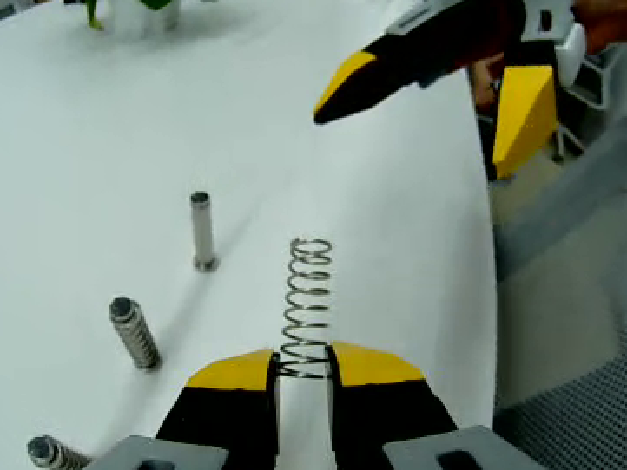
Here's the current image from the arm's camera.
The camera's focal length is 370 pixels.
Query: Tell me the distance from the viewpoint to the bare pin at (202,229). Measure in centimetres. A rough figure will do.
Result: 22 centimetres
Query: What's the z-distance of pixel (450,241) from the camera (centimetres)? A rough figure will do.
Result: 30 centimetres
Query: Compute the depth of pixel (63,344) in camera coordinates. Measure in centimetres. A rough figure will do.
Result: 18 centimetres
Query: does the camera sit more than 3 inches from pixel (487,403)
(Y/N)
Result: Y
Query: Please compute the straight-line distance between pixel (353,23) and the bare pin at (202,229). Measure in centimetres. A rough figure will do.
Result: 73 centimetres
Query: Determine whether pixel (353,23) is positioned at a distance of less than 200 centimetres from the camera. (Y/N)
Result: Y
